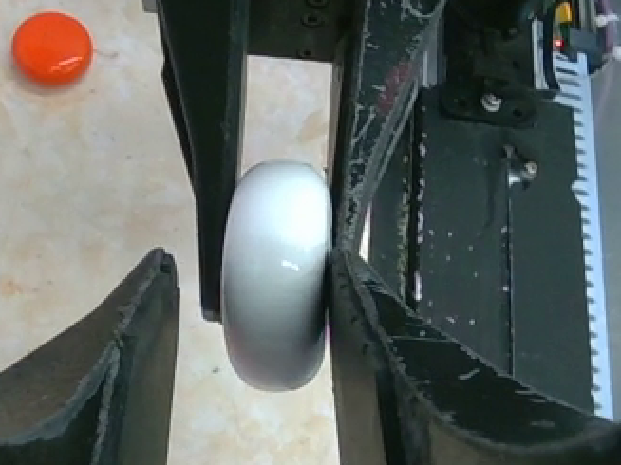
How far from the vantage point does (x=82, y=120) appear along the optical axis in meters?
0.449

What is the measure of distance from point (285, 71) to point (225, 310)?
0.366 metres

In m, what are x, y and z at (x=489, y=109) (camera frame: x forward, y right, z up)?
(0.516, 0.122, 0.086)

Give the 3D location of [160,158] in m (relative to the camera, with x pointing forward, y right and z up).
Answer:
(0.455, -0.094, 0.046)

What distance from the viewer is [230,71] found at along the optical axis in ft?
0.497

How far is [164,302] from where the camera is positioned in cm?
12.8

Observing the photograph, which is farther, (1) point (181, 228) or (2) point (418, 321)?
(1) point (181, 228)

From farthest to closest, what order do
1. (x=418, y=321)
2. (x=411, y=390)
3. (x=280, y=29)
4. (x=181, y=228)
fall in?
(x=181, y=228) > (x=280, y=29) > (x=418, y=321) > (x=411, y=390)

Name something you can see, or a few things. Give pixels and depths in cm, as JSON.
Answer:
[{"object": "case", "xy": [276, 278], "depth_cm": 15.0}]

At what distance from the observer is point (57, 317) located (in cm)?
41.0

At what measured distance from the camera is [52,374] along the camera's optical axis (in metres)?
0.086

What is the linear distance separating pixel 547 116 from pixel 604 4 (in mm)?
116

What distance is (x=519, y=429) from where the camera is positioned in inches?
2.71

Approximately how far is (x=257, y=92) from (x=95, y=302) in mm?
173

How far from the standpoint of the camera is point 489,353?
1.537ft

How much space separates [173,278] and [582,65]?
49.7 centimetres

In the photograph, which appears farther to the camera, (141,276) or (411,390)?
(141,276)

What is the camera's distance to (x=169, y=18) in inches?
5.75
